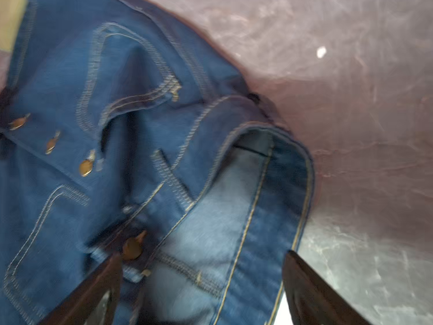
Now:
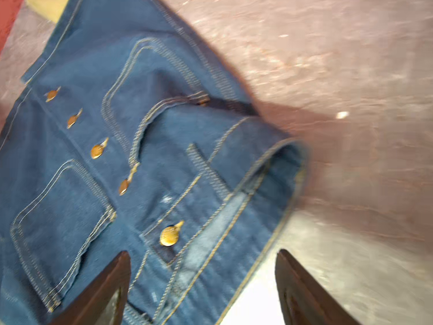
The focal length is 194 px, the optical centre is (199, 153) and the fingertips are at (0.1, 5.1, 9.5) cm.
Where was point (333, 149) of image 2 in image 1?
[321, 91]
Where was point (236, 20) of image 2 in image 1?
out of view
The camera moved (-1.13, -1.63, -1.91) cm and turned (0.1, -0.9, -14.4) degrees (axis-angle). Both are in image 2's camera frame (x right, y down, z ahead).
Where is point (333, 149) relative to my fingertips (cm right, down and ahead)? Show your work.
Same point in image 1: (321, 91)
Lens distortion: small, but non-square pixels can throw off triangulation
Depth by eye ~ 17.3 cm
Right of the camera = (x - centre x) * depth / focal length = (333 - 199) * 17.3 / 194 = 11.9 cm
Down from the camera = (y - centre y) * depth / focal length = (149 - 153) * 17.3 / 194 = -0.4 cm
Offset = (right, down, depth) - fingertips = (11.9, -0.4, 17.3) - (0.1, 5.1, 9.5) = (11.8, -5.5, 7.8) cm
Is that point where the fingertips would close? no
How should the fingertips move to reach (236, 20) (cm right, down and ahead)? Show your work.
Same point in image 1: out of view, so can't triangulate
Depth by eye ~ 23.2 cm
Right of the camera ~ 4.4 cm
Down from the camera ~ -14.8 cm
Offset = (right, down, depth) - fingertips = (4.4, -14.8, 23.2) - (0.1, 5.1, 9.5) = (4.3, -19.9, 13.7) cm
Is that point where the fingertips would close? no
